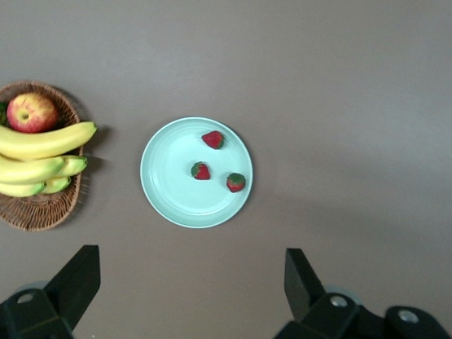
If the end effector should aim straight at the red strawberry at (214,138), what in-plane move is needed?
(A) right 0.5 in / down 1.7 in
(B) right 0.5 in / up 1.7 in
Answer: B
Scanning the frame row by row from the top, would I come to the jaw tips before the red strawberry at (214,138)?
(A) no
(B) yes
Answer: A
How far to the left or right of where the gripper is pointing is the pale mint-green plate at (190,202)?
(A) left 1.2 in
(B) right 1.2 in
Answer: A
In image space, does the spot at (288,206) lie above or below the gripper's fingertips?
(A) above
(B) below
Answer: A
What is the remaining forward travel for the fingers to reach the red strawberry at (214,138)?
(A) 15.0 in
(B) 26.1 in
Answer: A
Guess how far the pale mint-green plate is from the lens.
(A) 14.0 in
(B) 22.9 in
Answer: B
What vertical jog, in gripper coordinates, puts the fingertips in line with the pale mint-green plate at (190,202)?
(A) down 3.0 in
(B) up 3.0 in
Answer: A
